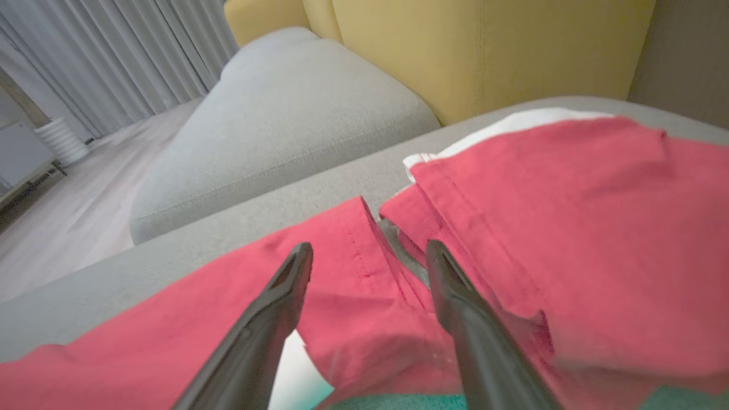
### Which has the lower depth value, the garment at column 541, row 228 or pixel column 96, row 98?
the garment at column 541, row 228

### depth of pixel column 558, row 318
8.6 cm

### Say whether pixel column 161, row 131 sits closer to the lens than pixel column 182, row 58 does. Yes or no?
yes

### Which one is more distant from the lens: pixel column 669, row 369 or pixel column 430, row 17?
pixel column 430, row 17

